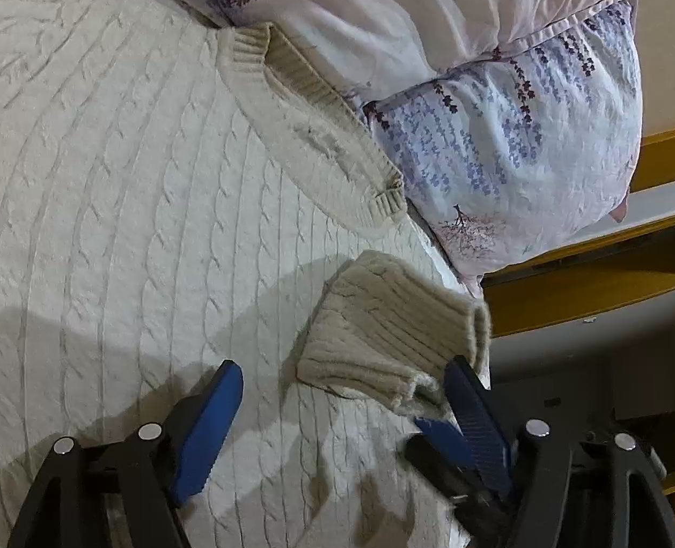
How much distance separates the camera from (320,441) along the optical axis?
0.159m

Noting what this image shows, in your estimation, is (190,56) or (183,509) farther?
(190,56)

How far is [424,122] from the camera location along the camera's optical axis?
282 mm

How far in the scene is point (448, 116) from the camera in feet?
0.904

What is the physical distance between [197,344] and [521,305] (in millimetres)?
1803

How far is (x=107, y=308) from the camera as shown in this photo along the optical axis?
8.9 cm

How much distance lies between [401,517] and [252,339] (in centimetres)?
19.3

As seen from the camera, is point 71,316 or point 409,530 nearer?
point 71,316

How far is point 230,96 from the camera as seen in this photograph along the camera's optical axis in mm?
160

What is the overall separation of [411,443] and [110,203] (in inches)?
8.50

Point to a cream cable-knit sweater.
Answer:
(77, 197)

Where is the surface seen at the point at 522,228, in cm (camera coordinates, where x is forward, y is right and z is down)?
(40.6, 25.5, -6.4)

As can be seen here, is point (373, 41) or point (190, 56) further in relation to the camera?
point (373, 41)

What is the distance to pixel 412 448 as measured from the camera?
0.650ft

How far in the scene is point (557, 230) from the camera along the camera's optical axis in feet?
1.395

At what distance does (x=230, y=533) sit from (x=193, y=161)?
159 mm

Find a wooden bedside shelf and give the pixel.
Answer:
(668, 250)

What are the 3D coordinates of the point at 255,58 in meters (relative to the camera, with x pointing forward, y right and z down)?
(0.171, -0.051, -0.134)

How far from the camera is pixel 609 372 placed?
246.9cm
